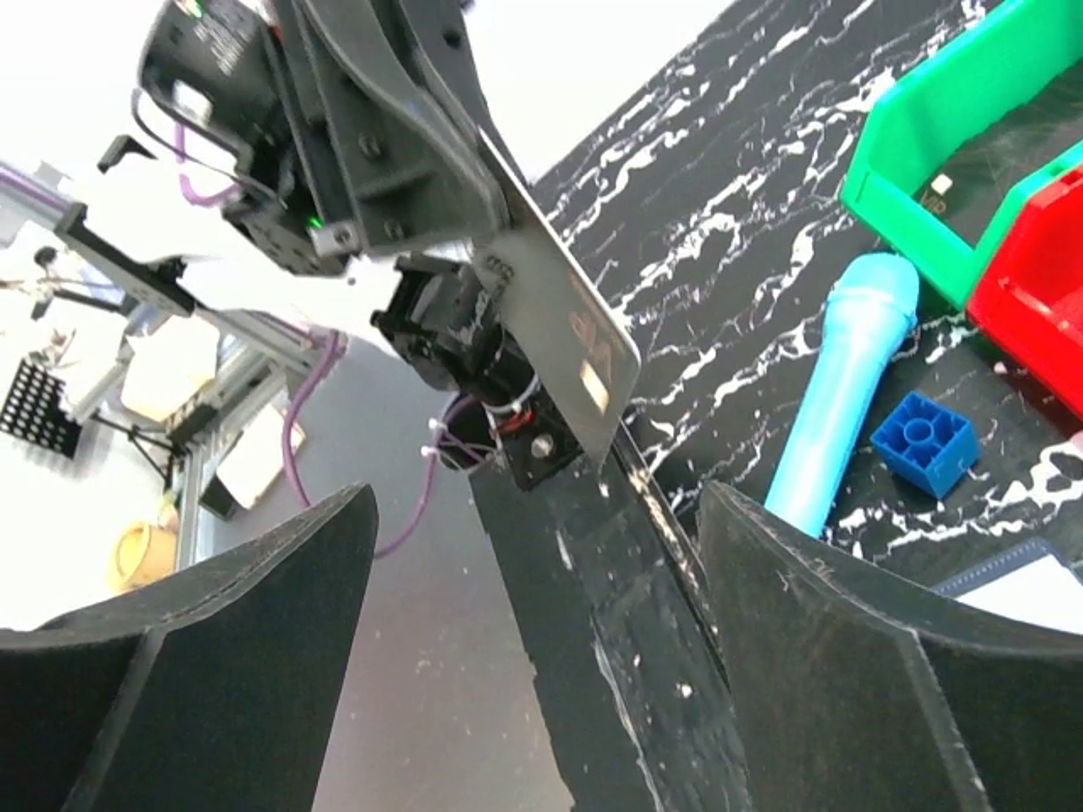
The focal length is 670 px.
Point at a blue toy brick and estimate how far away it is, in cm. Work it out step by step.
Location: (926, 444)
Endpoints: (892, 413), (963, 473)
Size in pixels = √((963 - 892)² + (473 - 413)²) = 93 px
Physical size ≈ 4.6 cm
Distance = focal length · physical size / size in pixels = 670 · 4.6 / 93 = 33.1 cm
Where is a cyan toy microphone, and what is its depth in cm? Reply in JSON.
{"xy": [870, 317], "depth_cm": 36.4}
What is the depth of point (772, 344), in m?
0.445
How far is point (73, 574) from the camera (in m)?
2.360
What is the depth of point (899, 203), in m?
0.383
